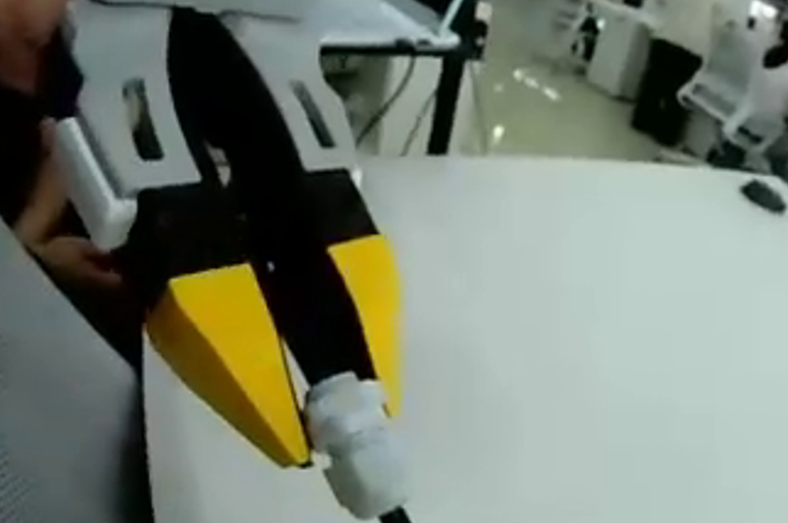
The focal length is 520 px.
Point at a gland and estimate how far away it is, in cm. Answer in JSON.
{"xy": [358, 448], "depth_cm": 10.2}
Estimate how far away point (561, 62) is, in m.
4.145
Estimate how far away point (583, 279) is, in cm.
47.5
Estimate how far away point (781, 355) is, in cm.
44.5
